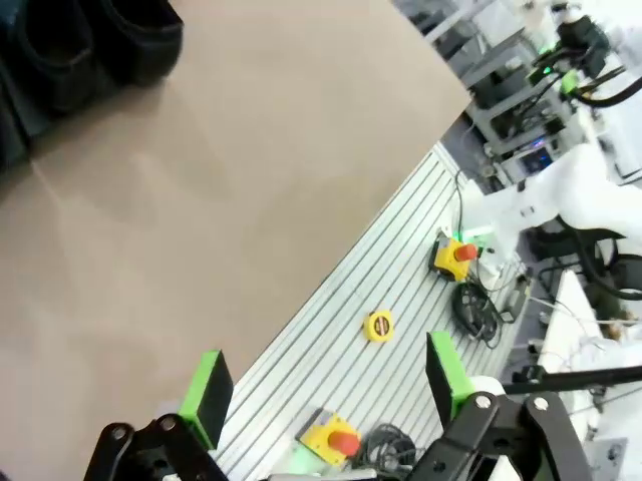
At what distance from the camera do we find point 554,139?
7.376 feet

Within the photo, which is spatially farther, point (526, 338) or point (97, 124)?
point (526, 338)

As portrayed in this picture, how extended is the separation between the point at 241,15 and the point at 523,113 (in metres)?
2.650

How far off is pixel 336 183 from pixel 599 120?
112.90 inches

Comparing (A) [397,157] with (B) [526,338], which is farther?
(B) [526,338]

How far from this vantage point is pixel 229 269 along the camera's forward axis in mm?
448

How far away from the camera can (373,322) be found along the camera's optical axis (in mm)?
686

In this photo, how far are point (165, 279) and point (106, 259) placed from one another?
0.246 feet

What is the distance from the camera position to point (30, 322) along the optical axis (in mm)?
306

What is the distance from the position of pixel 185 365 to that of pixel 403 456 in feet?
1.632

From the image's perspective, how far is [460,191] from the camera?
952 millimetres

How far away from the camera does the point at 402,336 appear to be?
0.745 metres

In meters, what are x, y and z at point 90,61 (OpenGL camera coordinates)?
(-0.223, 0.178, -0.266)

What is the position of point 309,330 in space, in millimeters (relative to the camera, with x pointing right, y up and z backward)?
(-24, -148, -641)

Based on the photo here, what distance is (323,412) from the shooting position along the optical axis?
22.87 inches

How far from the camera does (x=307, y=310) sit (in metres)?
0.650

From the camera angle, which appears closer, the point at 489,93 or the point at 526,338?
the point at 526,338
